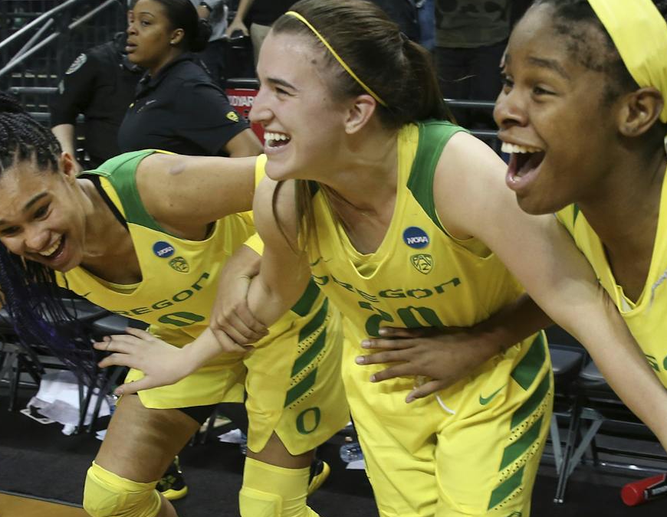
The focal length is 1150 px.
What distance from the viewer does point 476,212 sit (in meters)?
2.36

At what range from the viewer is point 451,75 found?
6.12 m

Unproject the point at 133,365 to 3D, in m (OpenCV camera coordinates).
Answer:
(-0.49, 0.26, 2.87)

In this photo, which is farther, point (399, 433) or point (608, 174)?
point (399, 433)

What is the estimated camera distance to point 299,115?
7.96 ft

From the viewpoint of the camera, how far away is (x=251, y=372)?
3417 millimetres

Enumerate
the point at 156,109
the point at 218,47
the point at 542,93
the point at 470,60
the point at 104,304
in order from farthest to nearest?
1. the point at 218,47
2. the point at 470,60
3. the point at 156,109
4. the point at 104,304
5. the point at 542,93

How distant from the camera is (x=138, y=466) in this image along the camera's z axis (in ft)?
11.2

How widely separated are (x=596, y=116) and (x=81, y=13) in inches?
296

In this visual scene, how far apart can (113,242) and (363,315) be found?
2.72 ft

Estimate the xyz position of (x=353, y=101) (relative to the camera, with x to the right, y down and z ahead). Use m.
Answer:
(0.04, -0.34, 2.47)

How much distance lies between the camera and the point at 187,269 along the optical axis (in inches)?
128

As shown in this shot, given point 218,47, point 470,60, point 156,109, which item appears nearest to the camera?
point 156,109

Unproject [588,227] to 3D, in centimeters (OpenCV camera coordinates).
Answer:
(50, -6, 221)

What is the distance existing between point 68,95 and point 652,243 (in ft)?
13.5

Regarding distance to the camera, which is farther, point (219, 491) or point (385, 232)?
point (219, 491)

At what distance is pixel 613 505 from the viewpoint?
4.57m

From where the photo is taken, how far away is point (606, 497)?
183 inches

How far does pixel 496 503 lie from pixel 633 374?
61cm

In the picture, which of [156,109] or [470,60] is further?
[470,60]

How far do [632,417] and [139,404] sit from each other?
246 centimetres

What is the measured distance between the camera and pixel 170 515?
3623 millimetres

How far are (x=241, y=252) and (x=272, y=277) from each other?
21 centimetres
